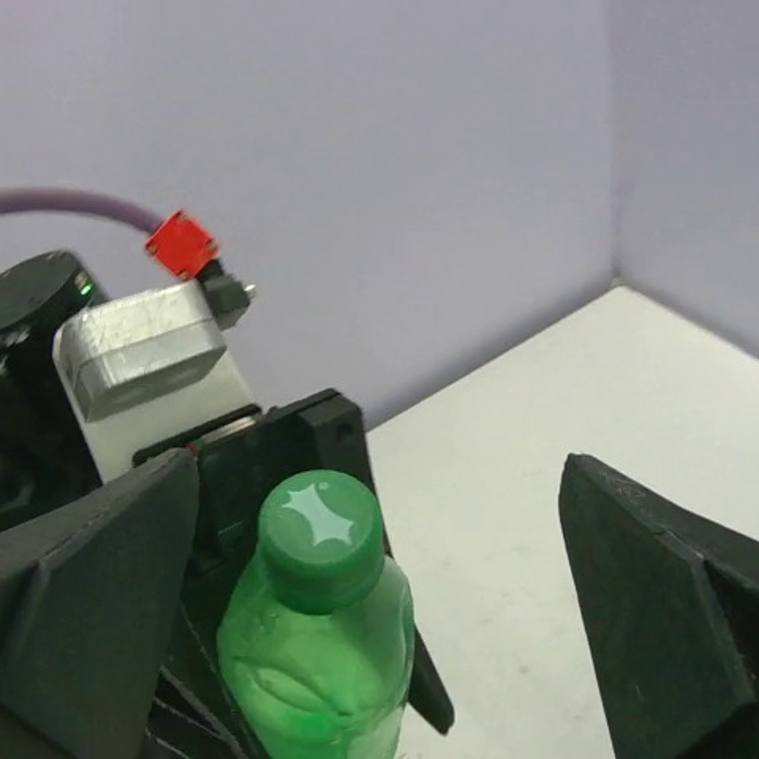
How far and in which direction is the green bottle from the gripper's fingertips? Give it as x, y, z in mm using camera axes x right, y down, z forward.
(-15, 44, 27)

